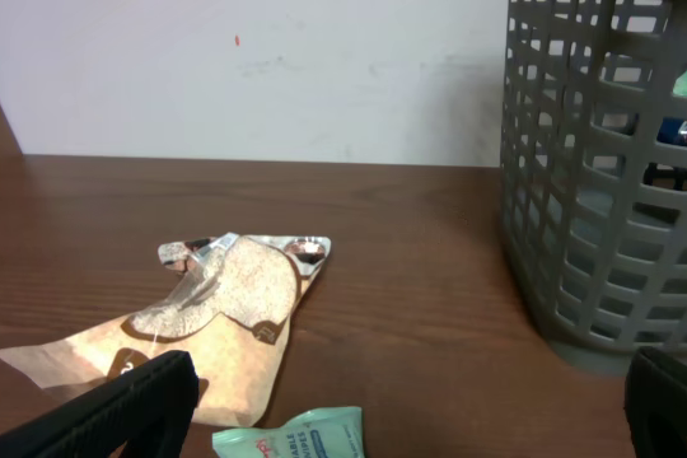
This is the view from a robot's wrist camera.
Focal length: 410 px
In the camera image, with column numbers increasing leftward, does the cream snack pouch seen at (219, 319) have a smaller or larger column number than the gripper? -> Larger.
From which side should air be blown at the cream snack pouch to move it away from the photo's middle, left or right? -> Right.
